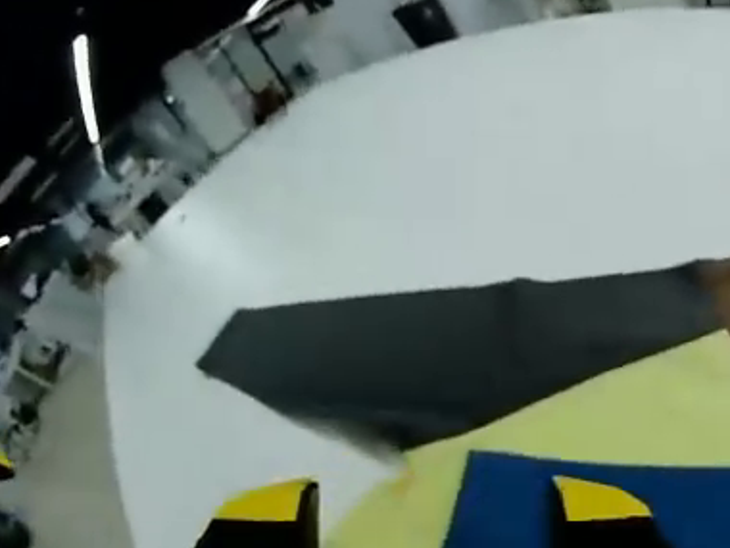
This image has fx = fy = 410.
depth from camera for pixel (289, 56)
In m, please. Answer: Roughly 5.944 metres.
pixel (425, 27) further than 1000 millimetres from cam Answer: Yes.
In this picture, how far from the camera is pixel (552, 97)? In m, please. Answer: Roughly 0.445 metres.
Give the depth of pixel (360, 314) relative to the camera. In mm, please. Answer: Roughly 326 millimetres.
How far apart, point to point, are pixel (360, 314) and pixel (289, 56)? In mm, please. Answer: Roughly 6790 millimetres.
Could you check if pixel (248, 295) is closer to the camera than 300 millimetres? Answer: No.
